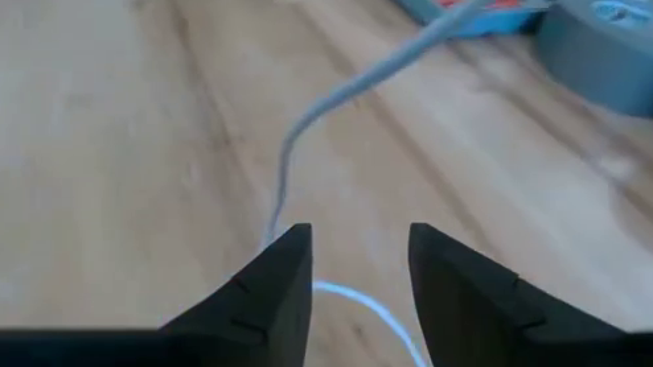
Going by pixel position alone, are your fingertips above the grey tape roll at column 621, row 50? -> No.
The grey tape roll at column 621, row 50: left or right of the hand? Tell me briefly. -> Right, that's it.
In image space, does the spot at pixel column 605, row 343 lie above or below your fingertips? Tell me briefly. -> The spot at pixel column 605, row 343 appears below the fingertips in the image.
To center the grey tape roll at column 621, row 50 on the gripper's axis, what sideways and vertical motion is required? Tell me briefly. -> It's 0.213 metres right and 0.026 metres up.
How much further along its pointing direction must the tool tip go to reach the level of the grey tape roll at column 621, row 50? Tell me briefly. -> Estimated 0.232 metres.
